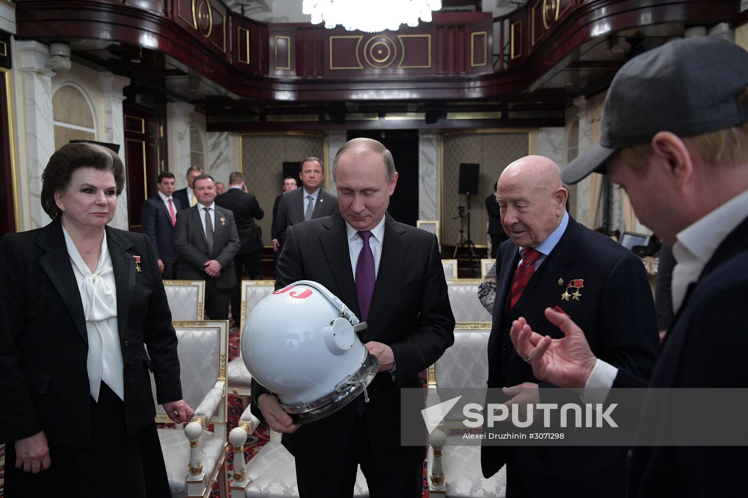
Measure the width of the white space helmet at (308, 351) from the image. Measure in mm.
301 mm wide.
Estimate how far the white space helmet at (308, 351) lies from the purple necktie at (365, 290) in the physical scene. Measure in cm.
About 48.4 cm, straight-line.
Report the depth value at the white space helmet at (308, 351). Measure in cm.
About 167.7 cm.
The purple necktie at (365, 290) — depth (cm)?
Its depth is about 213.2 cm.
